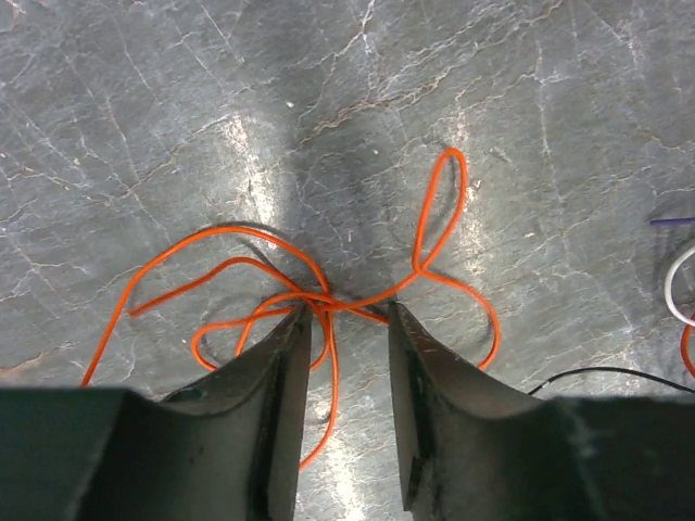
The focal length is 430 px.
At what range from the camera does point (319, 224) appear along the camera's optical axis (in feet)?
0.458

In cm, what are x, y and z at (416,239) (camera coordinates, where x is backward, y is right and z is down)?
(-14.2, 2.1, -0.7)

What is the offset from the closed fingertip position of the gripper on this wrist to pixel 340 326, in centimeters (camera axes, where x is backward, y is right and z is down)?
(-0.5, -0.3, 0.4)

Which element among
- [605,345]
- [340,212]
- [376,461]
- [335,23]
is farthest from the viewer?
[376,461]

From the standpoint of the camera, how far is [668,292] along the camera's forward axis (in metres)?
0.147

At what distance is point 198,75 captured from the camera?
0.401 feet

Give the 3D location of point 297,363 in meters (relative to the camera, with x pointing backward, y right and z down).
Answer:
(-0.102, -0.014, 0.024)

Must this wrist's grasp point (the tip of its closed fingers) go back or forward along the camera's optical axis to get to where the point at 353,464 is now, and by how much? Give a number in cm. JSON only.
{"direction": "forward", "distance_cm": 3.0}

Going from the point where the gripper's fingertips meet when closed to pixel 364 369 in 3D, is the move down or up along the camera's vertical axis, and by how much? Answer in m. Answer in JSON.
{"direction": "down", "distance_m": 0.021}

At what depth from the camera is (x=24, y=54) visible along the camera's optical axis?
119 mm

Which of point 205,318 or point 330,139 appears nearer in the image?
point 330,139

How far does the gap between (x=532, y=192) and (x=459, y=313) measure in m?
0.048

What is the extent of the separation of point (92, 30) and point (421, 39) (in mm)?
92

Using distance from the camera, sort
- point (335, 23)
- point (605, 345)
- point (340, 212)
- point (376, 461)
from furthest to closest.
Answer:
point (376, 461), point (605, 345), point (340, 212), point (335, 23)

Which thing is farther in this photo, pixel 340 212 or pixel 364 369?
pixel 364 369

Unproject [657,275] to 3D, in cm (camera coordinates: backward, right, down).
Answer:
(-14.8, 10.7, 0.5)

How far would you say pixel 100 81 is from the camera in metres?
0.122

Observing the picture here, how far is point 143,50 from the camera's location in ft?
0.392

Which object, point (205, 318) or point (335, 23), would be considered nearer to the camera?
point (335, 23)

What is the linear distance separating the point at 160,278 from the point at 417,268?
8.9 centimetres

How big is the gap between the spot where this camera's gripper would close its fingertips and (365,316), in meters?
0.007

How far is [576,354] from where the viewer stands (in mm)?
160

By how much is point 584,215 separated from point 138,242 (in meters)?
0.148

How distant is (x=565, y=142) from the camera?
13.1 centimetres

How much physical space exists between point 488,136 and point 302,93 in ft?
0.188

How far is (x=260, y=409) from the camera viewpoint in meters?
0.070

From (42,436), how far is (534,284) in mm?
146
